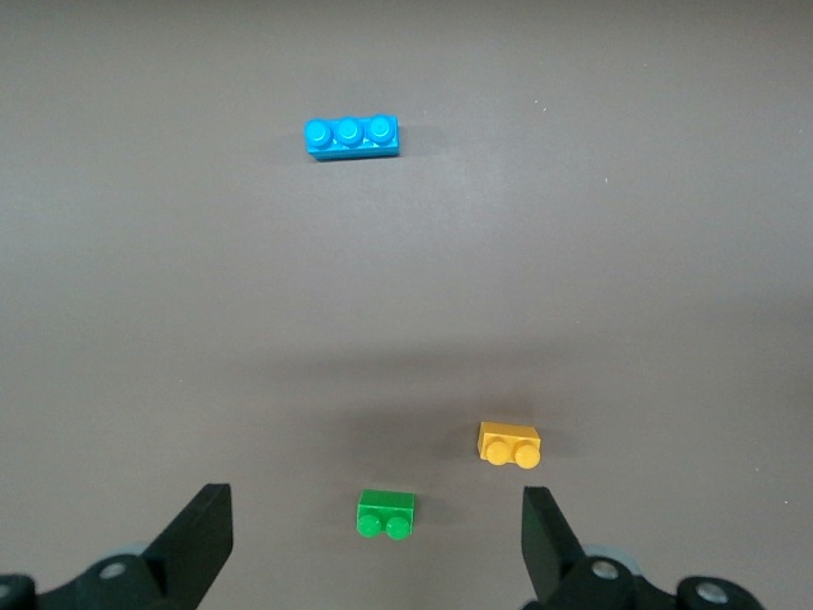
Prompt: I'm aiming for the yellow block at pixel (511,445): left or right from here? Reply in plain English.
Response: For the yellow block at pixel (511,445), it's right.

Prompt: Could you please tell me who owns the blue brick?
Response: I'm afraid the photo can't tell me who owns it.

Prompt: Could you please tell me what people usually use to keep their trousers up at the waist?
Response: A belt

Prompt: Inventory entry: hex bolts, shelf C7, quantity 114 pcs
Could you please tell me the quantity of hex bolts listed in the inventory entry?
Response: 114 pcs

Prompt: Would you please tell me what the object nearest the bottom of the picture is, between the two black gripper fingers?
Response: It is a green toy building brick.

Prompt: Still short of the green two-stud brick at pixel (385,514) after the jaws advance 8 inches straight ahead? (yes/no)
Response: yes

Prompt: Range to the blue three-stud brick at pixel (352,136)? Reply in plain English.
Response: It's 19 inches away.

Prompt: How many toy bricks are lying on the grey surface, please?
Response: Three toy bricks

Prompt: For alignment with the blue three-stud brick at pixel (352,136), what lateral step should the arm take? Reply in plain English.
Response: Just about 2 inches to the left.

